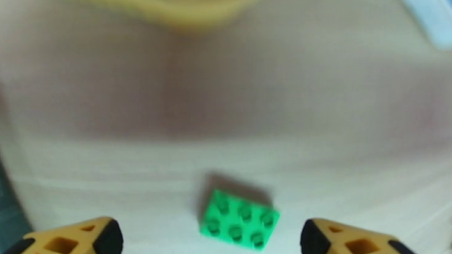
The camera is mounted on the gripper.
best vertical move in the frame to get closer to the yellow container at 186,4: up
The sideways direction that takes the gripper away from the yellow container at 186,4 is right.
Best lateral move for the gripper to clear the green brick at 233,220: left.
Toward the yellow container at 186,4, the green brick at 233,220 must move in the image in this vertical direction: up.
